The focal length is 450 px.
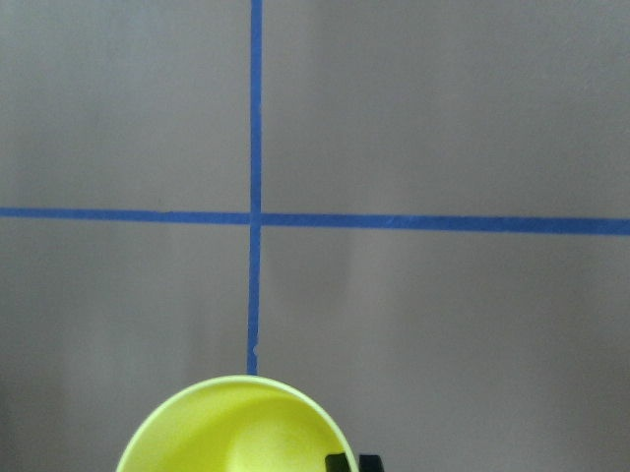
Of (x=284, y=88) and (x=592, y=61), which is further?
(x=284, y=88)

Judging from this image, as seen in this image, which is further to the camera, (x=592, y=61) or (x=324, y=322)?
(x=324, y=322)

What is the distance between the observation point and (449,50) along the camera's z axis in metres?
0.30

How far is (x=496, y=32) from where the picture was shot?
0.948ft

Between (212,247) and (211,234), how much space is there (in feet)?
0.04

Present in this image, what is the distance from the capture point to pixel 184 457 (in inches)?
7.46

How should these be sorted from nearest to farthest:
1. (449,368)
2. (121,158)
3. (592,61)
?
(592,61) < (449,368) < (121,158)

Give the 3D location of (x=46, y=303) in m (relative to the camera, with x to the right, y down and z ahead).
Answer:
(-0.277, 0.071, 0.468)

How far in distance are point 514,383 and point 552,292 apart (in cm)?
6.4

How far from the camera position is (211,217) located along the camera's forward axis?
15.00 inches

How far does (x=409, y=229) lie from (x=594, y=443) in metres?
0.17

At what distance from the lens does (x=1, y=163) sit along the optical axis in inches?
19.27

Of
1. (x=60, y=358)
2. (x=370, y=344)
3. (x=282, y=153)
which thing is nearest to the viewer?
(x=370, y=344)

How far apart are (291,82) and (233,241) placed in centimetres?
13.5

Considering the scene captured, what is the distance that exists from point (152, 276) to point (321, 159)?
0.628ft

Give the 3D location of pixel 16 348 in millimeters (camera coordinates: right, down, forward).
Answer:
(-323, 124, 490)

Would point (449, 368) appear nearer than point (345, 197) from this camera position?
Yes

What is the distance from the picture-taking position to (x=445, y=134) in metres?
0.30

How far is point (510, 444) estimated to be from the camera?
29.4 centimetres

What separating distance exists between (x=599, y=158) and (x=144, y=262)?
0.36 meters

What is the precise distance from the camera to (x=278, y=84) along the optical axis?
0.35 m

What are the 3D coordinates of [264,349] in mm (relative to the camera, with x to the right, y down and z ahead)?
(-41, 93, 365)

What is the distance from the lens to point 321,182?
341 mm
